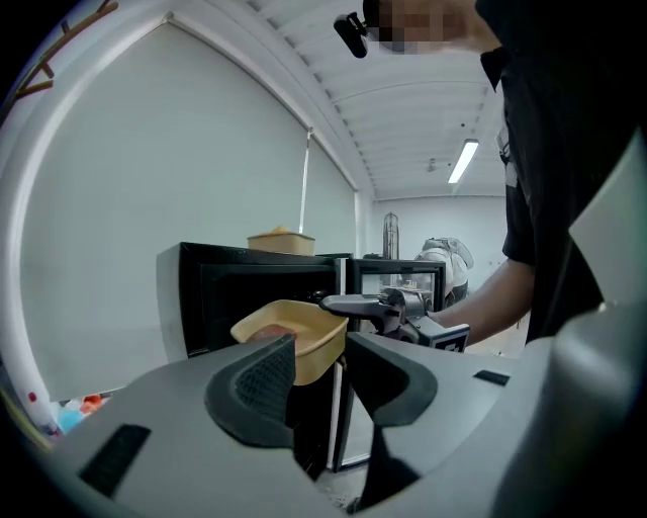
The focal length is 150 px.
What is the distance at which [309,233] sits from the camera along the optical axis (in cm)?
152.1

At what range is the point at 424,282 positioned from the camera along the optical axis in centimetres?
47.0

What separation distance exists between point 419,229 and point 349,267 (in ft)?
11.52

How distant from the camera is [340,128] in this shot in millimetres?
1576

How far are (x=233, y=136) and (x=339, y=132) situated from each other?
1.44 m

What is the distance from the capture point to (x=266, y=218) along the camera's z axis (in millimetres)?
1034

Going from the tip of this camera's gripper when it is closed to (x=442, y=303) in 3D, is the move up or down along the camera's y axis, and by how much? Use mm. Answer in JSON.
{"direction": "down", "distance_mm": 104}

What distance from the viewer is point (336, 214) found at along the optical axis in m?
2.05

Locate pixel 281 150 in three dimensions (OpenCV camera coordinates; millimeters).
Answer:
(-331, -922, 1105)

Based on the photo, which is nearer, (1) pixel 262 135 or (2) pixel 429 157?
(1) pixel 262 135

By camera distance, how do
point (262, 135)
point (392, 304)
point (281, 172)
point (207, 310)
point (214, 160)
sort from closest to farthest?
point (207, 310) → point (392, 304) → point (214, 160) → point (262, 135) → point (281, 172)

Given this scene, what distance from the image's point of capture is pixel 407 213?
320.7 centimetres

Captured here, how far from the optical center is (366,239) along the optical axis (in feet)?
9.18

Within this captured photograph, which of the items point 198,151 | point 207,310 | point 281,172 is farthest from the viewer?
point 281,172

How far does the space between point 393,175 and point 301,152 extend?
2.20 metres

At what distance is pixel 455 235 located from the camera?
270.5 centimetres

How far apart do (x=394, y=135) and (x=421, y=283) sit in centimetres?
233.0

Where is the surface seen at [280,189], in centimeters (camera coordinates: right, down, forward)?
(-32.3, -56.0, 114.1)

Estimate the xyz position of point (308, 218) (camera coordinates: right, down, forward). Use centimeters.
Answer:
(-12.1, -41.7, 150.3)

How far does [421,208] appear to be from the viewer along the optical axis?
3.08 metres

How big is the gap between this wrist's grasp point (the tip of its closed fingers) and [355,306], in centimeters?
9.4

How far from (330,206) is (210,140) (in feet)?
4.84

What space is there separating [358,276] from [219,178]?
0.88 metres

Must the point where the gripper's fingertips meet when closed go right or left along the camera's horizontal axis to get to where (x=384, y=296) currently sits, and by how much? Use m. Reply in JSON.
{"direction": "right", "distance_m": 0.090}

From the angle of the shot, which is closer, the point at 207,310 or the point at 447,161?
the point at 207,310

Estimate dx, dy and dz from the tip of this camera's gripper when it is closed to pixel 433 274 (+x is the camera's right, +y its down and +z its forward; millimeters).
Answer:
(390, 1, 358)

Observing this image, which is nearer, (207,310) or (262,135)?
(207,310)
